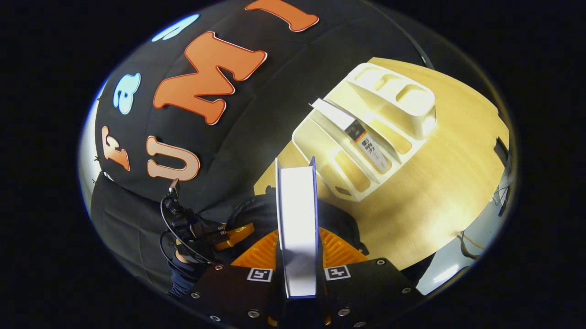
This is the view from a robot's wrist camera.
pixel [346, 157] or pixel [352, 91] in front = Pixel [352, 91]
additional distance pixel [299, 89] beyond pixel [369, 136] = 294 millimetres
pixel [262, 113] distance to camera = 550 millimetres
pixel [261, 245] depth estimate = 107 millimetres
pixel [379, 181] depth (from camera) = 351 millimetres
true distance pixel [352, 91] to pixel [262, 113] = 361 millimetres
